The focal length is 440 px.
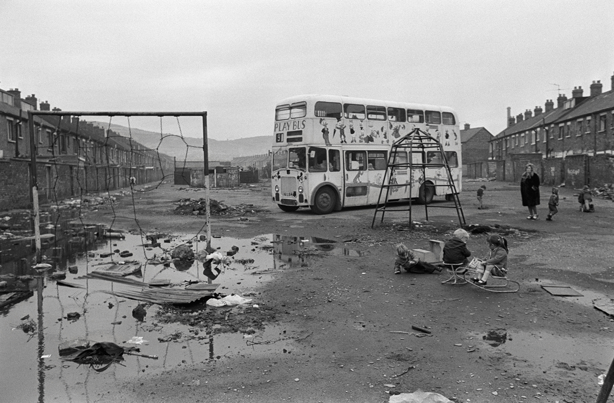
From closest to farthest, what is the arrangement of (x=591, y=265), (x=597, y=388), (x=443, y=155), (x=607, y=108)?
(x=597, y=388) < (x=591, y=265) < (x=443, y=155) < (x=607, y=108)

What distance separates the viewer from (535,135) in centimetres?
5097

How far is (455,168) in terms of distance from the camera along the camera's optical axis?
75.3ft

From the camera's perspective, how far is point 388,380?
4.14m

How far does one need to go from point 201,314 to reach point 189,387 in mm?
2150

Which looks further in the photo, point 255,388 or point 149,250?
point 149,250

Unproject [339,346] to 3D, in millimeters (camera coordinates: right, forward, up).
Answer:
(368, 4988, -1639)

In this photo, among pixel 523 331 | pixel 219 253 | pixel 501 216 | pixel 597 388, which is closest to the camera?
pixel 597 388

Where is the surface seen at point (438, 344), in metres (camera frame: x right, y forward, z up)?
(1.49, 4.99, -1.62)

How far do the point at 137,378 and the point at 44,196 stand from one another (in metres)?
26.5

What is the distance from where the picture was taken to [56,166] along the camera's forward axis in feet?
92.9

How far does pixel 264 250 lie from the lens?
1098cm

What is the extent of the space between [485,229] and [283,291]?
7.58m

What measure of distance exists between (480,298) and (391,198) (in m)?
14.2

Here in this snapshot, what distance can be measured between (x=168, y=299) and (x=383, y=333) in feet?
11.0

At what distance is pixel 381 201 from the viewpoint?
69.6 feet

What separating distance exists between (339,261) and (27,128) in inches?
1348

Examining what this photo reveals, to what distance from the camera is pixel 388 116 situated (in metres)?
20.0

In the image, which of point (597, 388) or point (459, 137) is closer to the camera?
point (597, 388)

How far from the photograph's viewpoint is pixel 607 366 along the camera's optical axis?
14.4 feet

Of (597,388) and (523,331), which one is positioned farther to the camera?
(523,331)

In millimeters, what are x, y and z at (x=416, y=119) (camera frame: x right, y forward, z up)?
(5263, 21141, 3911)

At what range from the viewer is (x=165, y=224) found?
53.2 feet
